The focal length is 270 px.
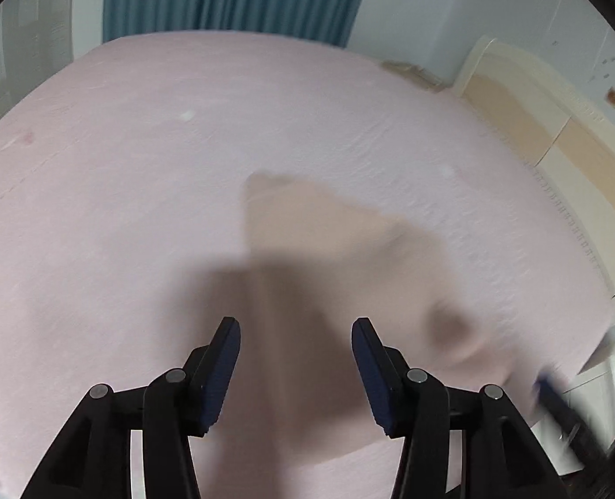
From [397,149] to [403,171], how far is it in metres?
0.09

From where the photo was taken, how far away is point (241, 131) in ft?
1.41

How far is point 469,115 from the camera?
1117mm

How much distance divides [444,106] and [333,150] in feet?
3.03

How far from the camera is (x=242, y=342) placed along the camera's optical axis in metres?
0.22

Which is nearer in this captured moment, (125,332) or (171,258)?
(125,332)

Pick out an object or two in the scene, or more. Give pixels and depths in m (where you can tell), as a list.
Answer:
- cream headboard [565,147]
- pink bedsheet [124,195]: 0.287 m
- small beige ribbed garment [327,248]: 0.309 m

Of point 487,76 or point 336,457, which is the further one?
point 487,76

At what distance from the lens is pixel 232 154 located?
384mm

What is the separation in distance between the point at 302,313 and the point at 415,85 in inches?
52.41

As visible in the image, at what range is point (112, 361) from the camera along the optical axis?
0.582 ft

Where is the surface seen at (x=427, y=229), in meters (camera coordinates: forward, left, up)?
(0.403, -0.190, 0.032)

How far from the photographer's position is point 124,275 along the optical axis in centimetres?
22.9

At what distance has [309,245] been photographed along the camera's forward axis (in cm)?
30.4

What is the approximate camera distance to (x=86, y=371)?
0.16 meters

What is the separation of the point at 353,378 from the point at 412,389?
0.588 feet

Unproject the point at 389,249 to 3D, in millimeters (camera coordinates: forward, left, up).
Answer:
(343, -106, 1)

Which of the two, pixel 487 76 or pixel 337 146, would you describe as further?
pixel 487 76
